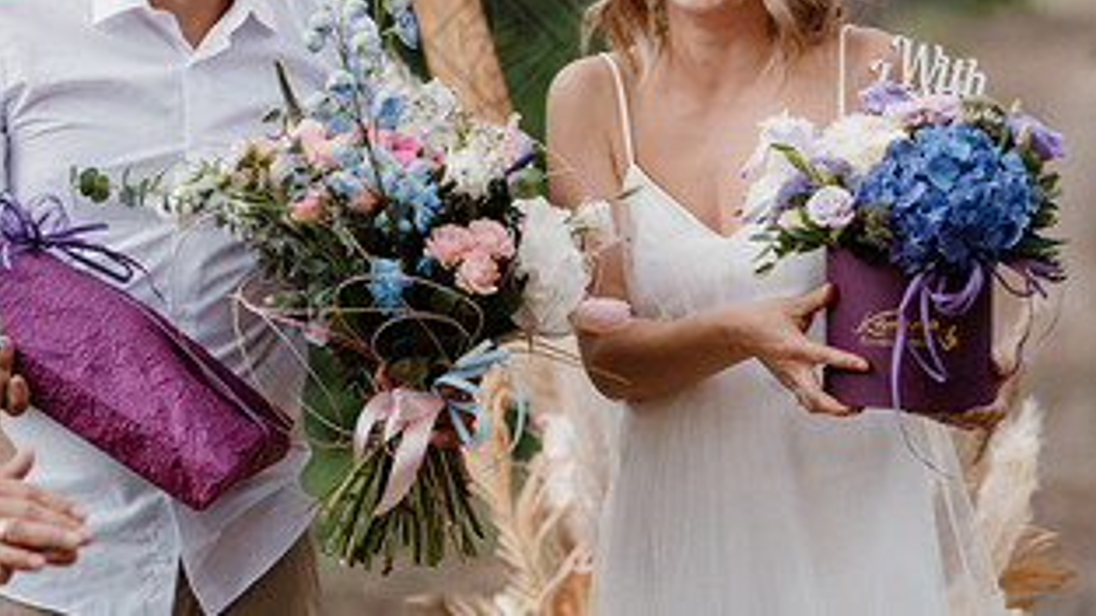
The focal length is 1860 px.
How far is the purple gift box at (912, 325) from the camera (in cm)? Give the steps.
Edges: (826, 333), (993, 333)
True span ≈ 25.7 cm
Span in the image = 993 − 826 = 167 px
Depth = focal length × true span / span in the image = 1860 × 25.7 / 167 = 286.2 cm
